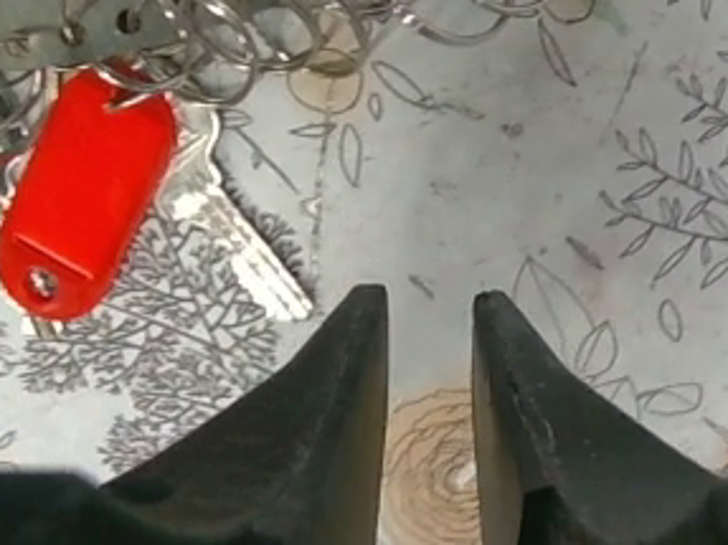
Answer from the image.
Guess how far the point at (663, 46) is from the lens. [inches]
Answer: About 6.0 inches.
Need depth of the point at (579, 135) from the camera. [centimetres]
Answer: About 15.9 centimetres.
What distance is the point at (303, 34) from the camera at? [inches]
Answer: About 6.4 inches.
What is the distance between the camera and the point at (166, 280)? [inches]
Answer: About 7.1 inches.
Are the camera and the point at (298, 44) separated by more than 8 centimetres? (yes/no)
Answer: Yes.
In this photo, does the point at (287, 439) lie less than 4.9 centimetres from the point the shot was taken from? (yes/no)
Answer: No.
